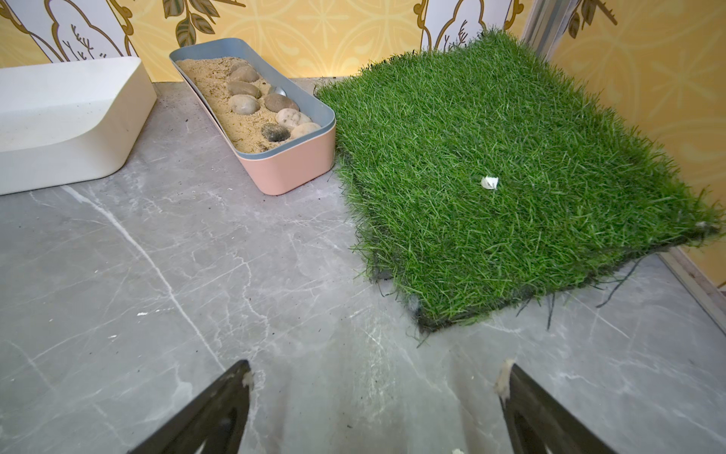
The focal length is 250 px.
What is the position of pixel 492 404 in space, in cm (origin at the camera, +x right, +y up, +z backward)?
(7.1, -9.3, -14.3)

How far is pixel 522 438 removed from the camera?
3.22 inches

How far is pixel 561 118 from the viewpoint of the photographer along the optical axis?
26.2 centimetres

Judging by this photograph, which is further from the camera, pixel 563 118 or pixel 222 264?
pixel 563 118

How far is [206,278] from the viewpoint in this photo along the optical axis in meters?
0.19

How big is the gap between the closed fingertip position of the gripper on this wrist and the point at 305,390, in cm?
7.1

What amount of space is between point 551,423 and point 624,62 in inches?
16.77

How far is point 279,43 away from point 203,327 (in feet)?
1.36

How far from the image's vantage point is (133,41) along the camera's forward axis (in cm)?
38.4

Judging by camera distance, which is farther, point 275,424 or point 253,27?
point 253,27

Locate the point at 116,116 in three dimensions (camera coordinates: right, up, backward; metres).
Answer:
(-0.256, 0.106, -0.261)

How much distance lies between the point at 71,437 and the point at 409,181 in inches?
9.95

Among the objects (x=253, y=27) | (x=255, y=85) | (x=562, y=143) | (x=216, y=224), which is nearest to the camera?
(x=216, y=224)

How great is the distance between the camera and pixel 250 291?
18.1 centimetres

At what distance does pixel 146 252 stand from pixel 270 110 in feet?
0.56

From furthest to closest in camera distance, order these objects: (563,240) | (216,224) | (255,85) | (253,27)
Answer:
(253,27), (255,85), (216,224), (563,240)

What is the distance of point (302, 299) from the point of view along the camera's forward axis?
0.582ft

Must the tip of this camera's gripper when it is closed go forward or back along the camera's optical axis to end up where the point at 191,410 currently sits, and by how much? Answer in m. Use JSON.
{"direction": "back", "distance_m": 0.025}

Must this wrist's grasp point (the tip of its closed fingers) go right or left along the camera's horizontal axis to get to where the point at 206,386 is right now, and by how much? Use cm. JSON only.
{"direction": "left", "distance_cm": 9.2}

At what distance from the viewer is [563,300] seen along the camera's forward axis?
179mm

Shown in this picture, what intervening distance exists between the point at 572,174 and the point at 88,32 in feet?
2.11

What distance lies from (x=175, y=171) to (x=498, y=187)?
1.017ft

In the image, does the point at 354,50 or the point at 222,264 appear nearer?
the point at 222,264

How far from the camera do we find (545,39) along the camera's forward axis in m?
0.41

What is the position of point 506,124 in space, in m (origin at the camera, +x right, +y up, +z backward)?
(0.144, 0.098, -0.261)

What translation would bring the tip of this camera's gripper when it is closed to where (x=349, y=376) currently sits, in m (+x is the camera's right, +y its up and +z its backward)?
(-0.010, -0.031, -0.055)

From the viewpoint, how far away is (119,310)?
17.2 centimetres
